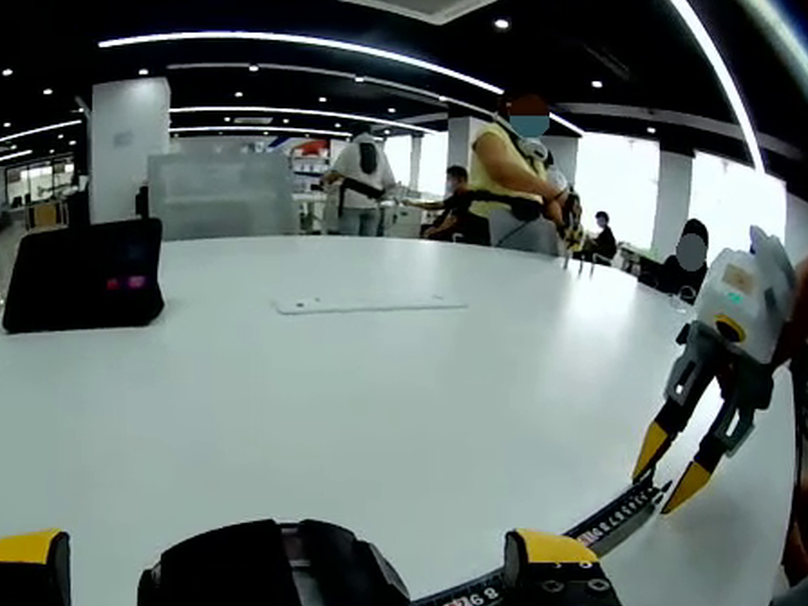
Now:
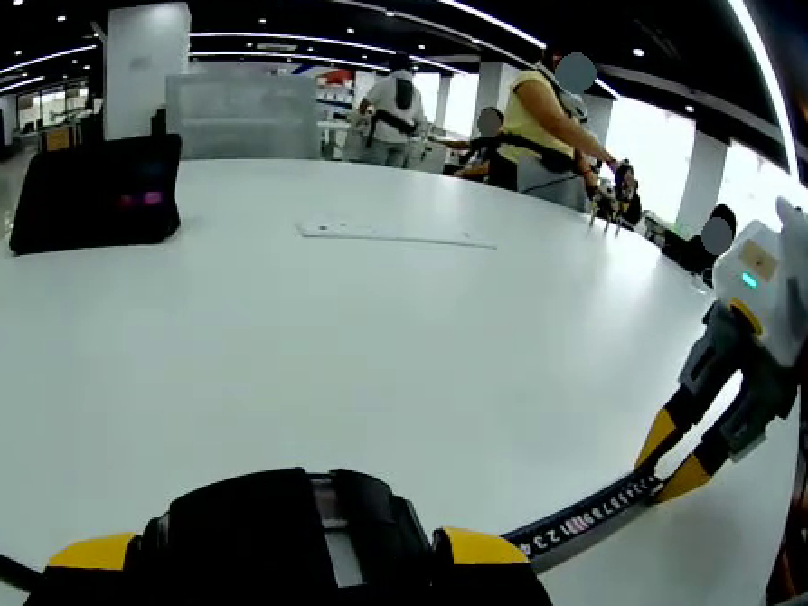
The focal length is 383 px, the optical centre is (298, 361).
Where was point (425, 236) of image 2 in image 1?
[399, 302]
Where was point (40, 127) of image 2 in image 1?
[28, 202]
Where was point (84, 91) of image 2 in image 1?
[69, 167]
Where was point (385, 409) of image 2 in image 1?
[362, 473]
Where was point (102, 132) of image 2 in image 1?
[88, 210]
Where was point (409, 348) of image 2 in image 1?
[384, 413]
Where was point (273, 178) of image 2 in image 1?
[252, 256]
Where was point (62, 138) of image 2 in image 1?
[49, 214]
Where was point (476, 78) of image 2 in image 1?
[445, 136]
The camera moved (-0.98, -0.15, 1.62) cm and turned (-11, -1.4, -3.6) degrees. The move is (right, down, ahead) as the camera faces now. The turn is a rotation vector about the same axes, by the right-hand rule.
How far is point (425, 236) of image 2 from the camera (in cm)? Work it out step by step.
In image 1: (399, 302)
Lens distortion: too large to triangulate
Estimated depth ≈ 52.0 cm
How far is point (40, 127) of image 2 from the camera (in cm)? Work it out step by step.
In image 1: (28, 202)
Lens distortion: too large to triangulate
Estimated depth ≈ 404.4 cm
